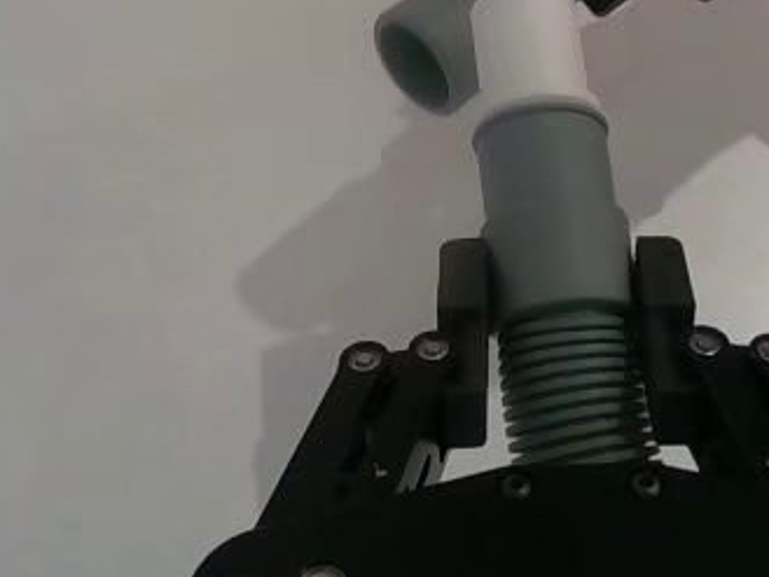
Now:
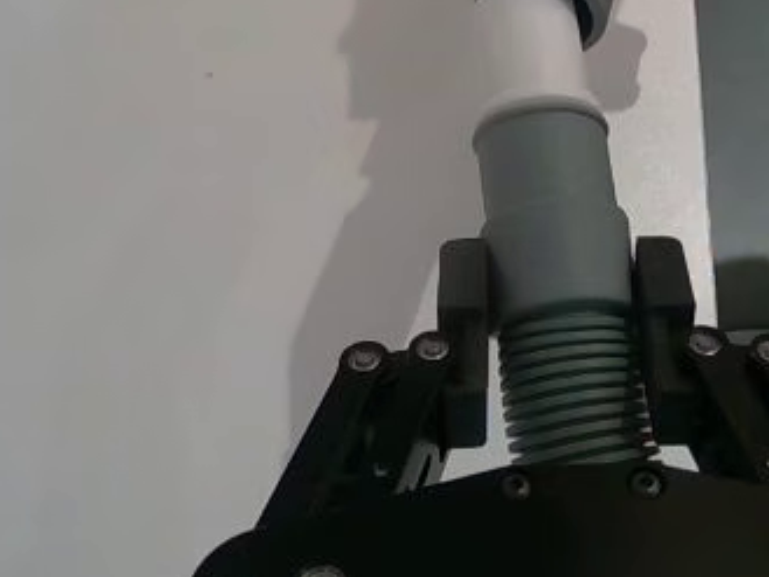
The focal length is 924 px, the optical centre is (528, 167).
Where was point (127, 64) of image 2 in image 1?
[363, 17]
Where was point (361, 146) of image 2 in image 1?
hidden
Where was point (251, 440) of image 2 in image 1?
hidden
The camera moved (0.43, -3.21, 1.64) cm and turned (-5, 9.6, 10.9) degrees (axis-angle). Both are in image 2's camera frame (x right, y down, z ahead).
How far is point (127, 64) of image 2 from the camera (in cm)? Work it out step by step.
In image 1: (363, 17)
Lens distortion: small
Corrected for the turn = (363, 17) rotated by (5, -9.6, -10.9) degrees = (157, -25)
Disparity in y = -25 - 64 = -89 px
Pixels from centre = -25 - 167 = -192 px
Depth = (focal length * move down - pixels from centre * move ahead) / disparity = (924 * (-3.21) - (-192) * 1.64) / (-89) = (-2966.04 - (-314.88)) / (-89) = -2651.16 / (-89) = 29.8 cm
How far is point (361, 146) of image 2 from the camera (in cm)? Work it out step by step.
In image 1: hidden, so can't triangulate
Depth by eye ~ 30.2 cm
